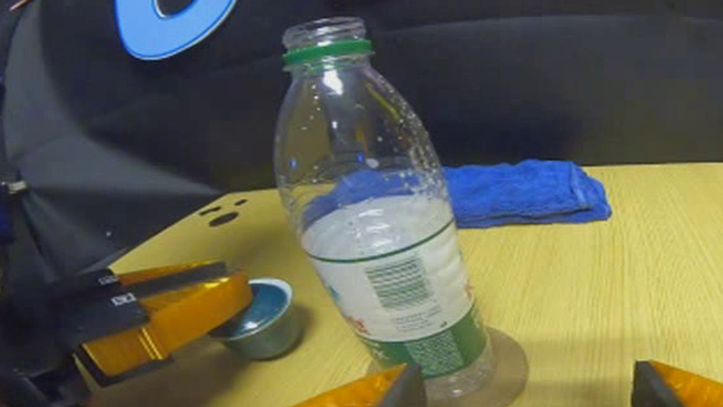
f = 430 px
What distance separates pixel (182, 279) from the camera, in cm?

The camera is 28.2 cm from pixel (182, 279).

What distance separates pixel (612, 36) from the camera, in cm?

The camera is 38.2 cm from pixel (612, 36).

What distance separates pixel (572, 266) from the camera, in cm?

The camera is 30.7 cm from pixel (572, 266).

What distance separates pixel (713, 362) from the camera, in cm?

The camera is 15.6 cm from pixel (713, 362).

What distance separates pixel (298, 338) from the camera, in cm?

The camera is 31.8 cm from pixel (298, 338).

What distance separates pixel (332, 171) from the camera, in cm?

The camera is 14.8 cm from pixel (332, 171).

